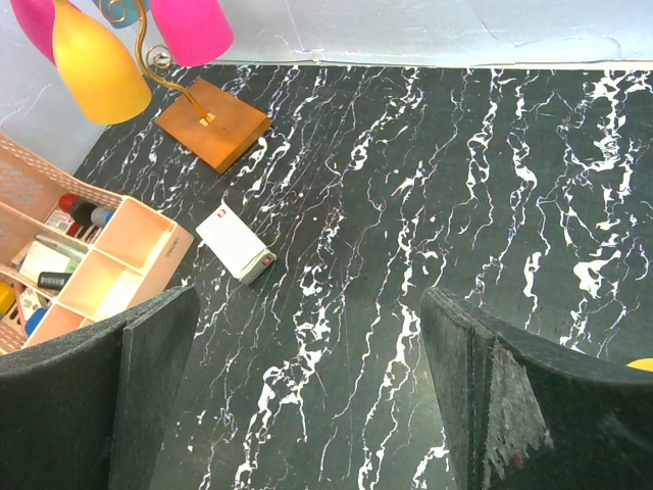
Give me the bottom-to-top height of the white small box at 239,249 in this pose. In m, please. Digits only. 0.036
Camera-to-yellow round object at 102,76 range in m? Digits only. 0.427
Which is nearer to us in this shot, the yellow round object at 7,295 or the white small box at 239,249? white small box
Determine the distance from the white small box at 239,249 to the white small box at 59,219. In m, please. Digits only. 0.395
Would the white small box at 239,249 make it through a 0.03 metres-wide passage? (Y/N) N.
